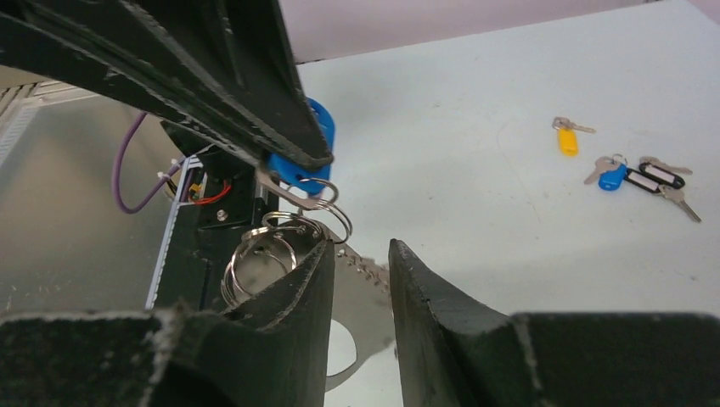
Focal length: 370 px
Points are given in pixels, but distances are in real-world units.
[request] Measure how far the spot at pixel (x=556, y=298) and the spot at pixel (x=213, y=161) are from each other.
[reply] about 428 millimetres
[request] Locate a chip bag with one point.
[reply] I don't see any chip bag in this image.
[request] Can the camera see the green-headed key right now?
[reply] no
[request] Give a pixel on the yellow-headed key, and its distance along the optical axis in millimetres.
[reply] (x=568, y=141), 475 millimetres
